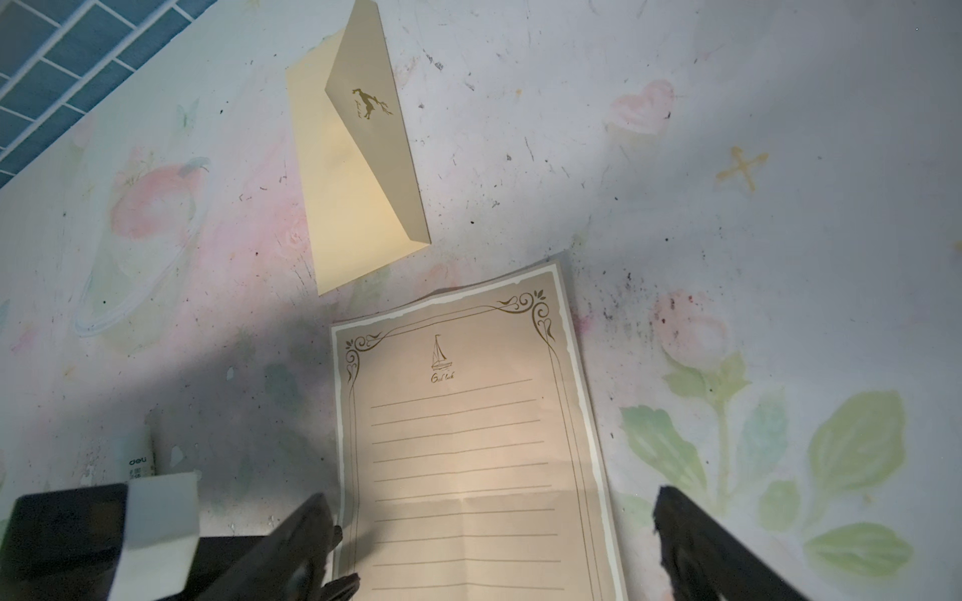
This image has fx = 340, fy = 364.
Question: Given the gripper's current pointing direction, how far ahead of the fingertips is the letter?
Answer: 10.6 cm

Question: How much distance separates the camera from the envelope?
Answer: 29.0 cm

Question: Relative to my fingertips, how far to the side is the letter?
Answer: 1.2 cm left

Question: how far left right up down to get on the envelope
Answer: 11.7 cm left, 5.2 cm up

